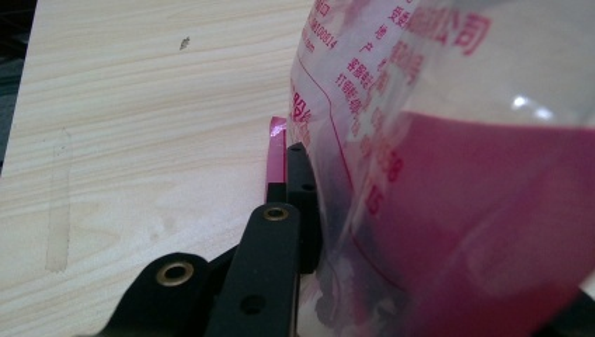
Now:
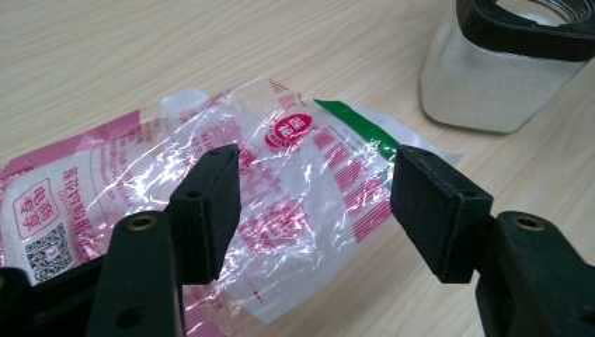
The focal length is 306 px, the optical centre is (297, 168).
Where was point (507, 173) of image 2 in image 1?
out of view
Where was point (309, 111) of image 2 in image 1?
out of view
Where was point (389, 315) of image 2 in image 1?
out of view
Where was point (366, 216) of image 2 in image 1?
out of view
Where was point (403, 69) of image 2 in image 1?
out of view
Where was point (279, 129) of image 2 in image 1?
out of view
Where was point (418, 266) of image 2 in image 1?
out of view
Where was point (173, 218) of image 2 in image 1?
on the gripper
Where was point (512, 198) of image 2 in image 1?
out of view
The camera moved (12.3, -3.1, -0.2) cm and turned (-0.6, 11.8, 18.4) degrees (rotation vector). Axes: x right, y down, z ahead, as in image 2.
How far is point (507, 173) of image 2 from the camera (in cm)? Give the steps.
Match in image 1: out of view, so can't triangulate
Depth by eye ≈ 20.4 cm
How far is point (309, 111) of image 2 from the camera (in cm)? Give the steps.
Match in image 1: out of view, so can't triangulate
Depth by eye ≈ 18.0 cm
